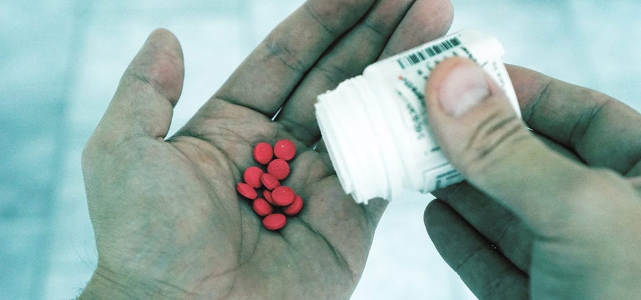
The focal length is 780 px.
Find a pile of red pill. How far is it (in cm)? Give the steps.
Position in the image: (271, 183)
Edges: (268, 143), (273, 229)
Size in pixels = √((273 - 268)² + (229 - 143)²) = 86 px
Physical size ≈ 3.2 cm
Distance = focal length × physical size / size in pixels = 780 × 3.2 / 86 = 29.0 cm
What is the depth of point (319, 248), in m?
0.282
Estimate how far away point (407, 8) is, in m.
0.299
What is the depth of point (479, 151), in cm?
21.0
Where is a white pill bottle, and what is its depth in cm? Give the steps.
Position in the image: (398, 118)
Edges: (338, 178), (482, 34)
Size in pixels = √((482 - 338)² + (178 - 34)²) = 204 px
Physical size ≈ 5.7 cm
Distance = focal length × physical size / size in pixels = 780 × 5.7 / 204 = 21.8 cm
